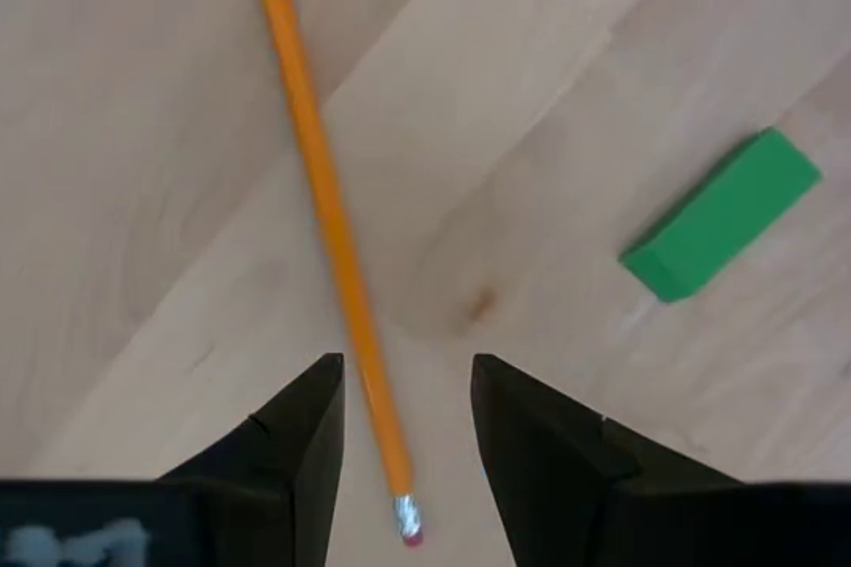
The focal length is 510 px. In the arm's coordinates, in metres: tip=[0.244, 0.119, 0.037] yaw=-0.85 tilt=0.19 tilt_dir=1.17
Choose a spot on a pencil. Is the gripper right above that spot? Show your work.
Pencil: pixel (330, 251)
Where the gripper would land: (404, 318)
Error right in the image ≈ -0.022 m
Error up in the image ≈ 0.021 m
Image right, in the arm's axes = (cos(yaw), sin(yaw)) = (cos(-0.85), sin(-0.85)) = (0.660, -0.751)
Image up, in the arm's axes = (-sin(yaw), cos(yaw)) = (0.751, 0.660)
Move = error right × image right + error up × image up = -0.022 × (0.660, -0.751) + 0.021 × (0.751, 0.660) = (0.001, 0.030) m
Goal = tip + move = (0.244, 0.119) + (0.001, 0.030) = (0.245, 0.149) m
Distance to move = √(0.001² + 0.030²) = 0.030 m
Lined up (within 0.02 m)? 0.030 ≥ 0.02, so no
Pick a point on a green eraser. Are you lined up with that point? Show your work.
Green eraser: pixel (720, 216)
Where the gripper would land: (404, 318)
Error right in the image ≈ 0.084 m
Error up in the image ≈ 0.032 m
Image right, in the arm's axes = (cos(yaw), sin(yaw)) = (cos(-0.85), sin(-0.85)) = (0.660, -0.751)
Image up, in the arm's axes = (-sin(yaw), cos(yaw)) = (0.751, 0.660)
Move = error right × image right + error up × image up = 0.084 × (0.660, -0.751) + 0.032 × (0.751, 0.660) = (0.079, -0.042) m
Goal = tip + move = (0.244, 0.119) + (0.079, -0.042) = (0.323, 0.077) m
Distance to move = √(0.079² + (-0.042)²) = 0.089 m
Lined up (within 0.02 m)? 0.089 ≥ 0.02, so no
